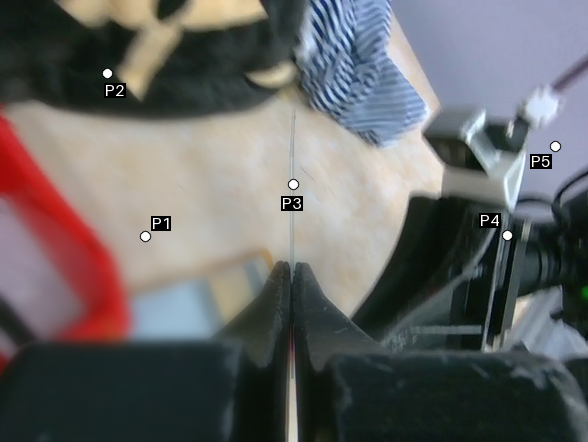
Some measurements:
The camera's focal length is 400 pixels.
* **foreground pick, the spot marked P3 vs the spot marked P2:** The spot marked P2
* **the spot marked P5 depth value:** 0.65 m
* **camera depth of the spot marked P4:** 0.24 m
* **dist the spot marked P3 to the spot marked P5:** 0.50 m
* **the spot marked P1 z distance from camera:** 0.32 m
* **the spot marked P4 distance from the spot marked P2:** 0.30 m
